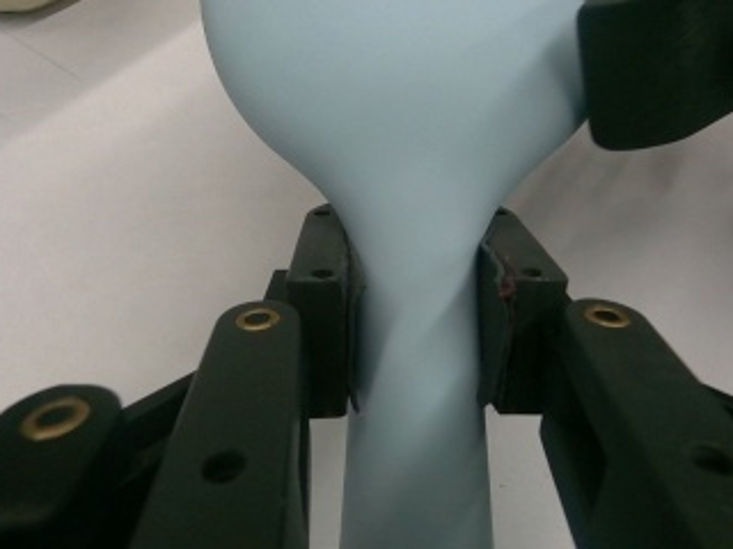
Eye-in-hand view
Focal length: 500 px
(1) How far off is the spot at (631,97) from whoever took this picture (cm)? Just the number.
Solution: 6.9
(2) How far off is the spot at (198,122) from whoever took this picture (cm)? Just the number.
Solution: 20.0
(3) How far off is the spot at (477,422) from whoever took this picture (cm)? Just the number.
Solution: 9.5
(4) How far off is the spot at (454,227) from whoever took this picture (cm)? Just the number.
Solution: 9.1
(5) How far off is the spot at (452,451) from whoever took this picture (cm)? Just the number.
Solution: 9.2
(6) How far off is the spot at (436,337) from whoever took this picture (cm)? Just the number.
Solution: 9.3
